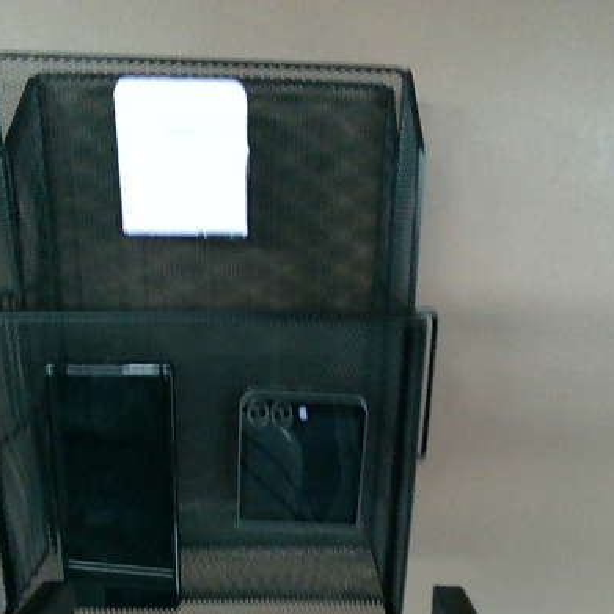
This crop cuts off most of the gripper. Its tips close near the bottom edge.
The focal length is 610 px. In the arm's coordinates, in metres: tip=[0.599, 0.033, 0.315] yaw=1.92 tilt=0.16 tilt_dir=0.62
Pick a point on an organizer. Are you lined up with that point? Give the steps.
Organizer: pixel (407, 206)
Spot straight below the gripper: (261, 394)
Gap right in the image ≈ 0.086 m
Gap up in the image ≈ 0.103 m
Image right, in the arm's axes = (cos(yaw), sin(yaw)) = (cos(1.92), sin(1.92)) = (-0.342, 0.940)
Image up, in the arm's axes = (-sin(yaw), cos(yaw)) = (-0.940, -0.342)
Move = gap right * image right + gap up * image up = 0.086 * (-0.342, 0.940) + 0.103 * (-0.940, -0.342) = (-0.126, 0.046) m
Goal = tip + move = (0.599, 0.033) + (-0.126, 0.046) = (0.473, 0.079) m
Distance to move = sqrt((-0.126)^2 + 0.046^2) = 0.134 m
Lined up (within 0.02 m)? 0.134 >= 0.02, so no
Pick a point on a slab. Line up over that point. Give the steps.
Slab: pixel (115, 481)
Spot straight below the gripper: (261, 394)
Gap right in the image ≈ -0.090 m
Gap up in the image ≈ -0.055 m
Image right, in the arm's axes = (cos(yaw), sin(yaw)) = (cos(1.92), sin(1.92)) = (-0.342, 0.940)
Image up, in the arm's axes = (-sin(yaw), cos(yaw)) = (-0.940, -0.342)
Move = gap right * image right + gap up * image up = -0.090 * (-0.342, 0.940) + (-0.055) * (-0.940, -0.342) = (0.082, -0.066) m
Goal = tip + move = (0.599, 0.033) + (0.082, -0.066) = (0.681, -0.033) m
Distance to move = sqrt(0.082^2 + (-0.066)^2) = 0.105 m
Lined up to begin with (within 0.02 m)? 0.105 >= 0.02, so no
